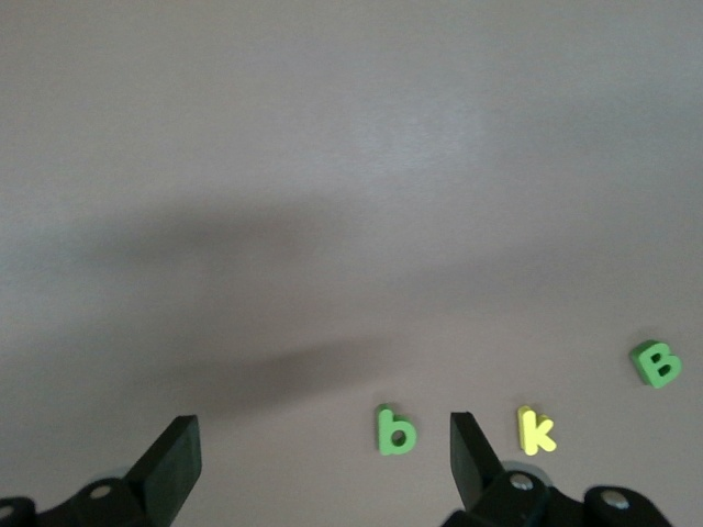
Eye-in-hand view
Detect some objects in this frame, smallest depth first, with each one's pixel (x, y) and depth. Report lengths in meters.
1. green lowercase letter b: [397, 435]; 0.284 m
2. yellow letter k: [534, 429]; 0.287 m
3. green lowercase letter b: [654, 360]; 0.292 m

